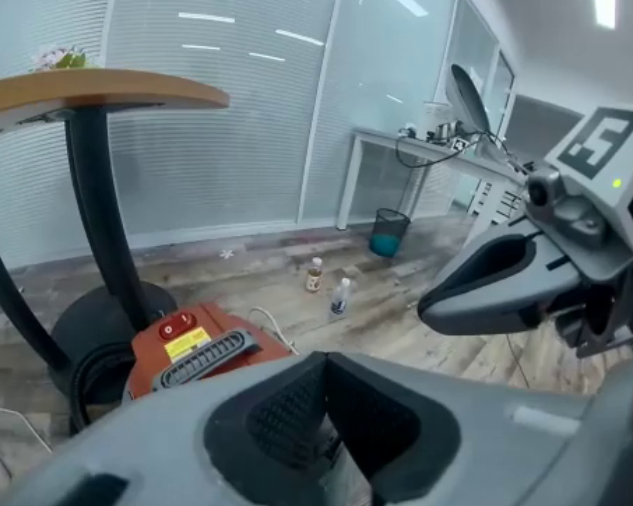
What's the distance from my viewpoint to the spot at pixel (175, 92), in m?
Roughly 0.191 meters.

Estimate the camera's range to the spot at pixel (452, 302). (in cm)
The spot at pixel (452, 302) sits about 12.0 centimeters away.

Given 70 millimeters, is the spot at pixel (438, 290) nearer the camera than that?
No

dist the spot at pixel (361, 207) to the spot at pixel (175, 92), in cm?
My estimate is 164.3 centimeters.

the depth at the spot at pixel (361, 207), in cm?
It's about 172.7 centimeters away.

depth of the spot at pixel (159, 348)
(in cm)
I'd estimate 23.8 centimeters.

